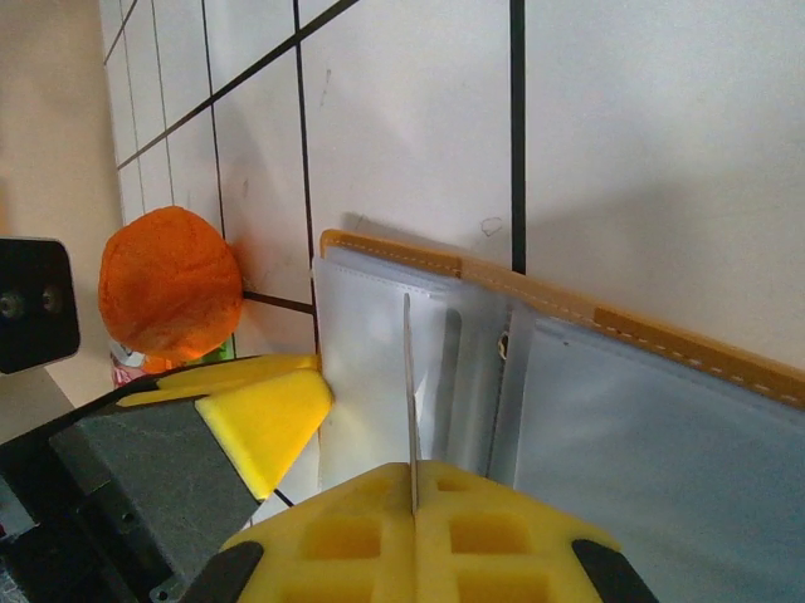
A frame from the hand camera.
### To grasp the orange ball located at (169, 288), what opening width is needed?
6.1cm

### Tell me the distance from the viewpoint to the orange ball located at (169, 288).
20.8cm

